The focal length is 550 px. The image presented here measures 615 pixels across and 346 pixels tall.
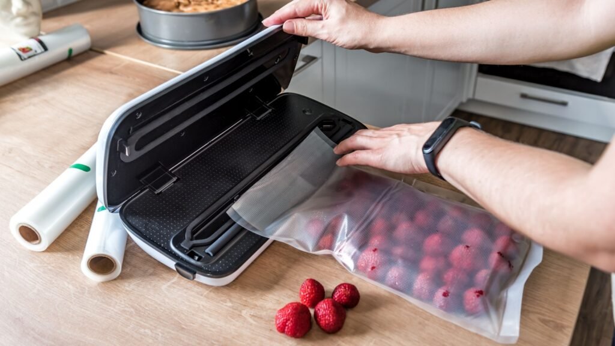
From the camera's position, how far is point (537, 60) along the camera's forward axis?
105 centimetres

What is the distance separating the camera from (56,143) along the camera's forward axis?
1091 millimetres

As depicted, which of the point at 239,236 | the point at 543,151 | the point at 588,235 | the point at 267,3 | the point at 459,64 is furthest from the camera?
the point at 459,64

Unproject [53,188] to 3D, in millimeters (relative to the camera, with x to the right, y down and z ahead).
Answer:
(-419, 26, 913)

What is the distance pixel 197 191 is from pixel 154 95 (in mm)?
201

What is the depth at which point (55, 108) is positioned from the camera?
47.1 inches

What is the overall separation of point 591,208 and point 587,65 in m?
1.88

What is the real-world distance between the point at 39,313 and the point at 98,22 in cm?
99

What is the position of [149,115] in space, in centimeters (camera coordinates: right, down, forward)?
(-23, -8, 80)

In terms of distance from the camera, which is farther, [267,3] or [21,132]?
[267,3]

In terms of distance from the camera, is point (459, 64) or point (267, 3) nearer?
point (267, 3)

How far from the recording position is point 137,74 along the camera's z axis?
4.22ft

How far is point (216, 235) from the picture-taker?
0.84 m

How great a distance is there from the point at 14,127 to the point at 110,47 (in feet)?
1.18

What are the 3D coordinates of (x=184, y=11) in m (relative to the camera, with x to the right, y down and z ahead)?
(-0.29, -0.39, 1.32)

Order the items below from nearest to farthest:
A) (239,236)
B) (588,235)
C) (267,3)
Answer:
1. (588,235)
2. (239,236)
3. (267,3)

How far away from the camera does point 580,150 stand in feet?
8.02

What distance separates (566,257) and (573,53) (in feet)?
1.28

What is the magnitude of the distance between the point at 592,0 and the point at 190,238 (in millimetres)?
773

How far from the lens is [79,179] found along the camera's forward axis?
94 cm

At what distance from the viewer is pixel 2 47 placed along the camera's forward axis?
1.34 metres

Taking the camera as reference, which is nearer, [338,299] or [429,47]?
[338,299]

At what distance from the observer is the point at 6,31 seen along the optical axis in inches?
52.4
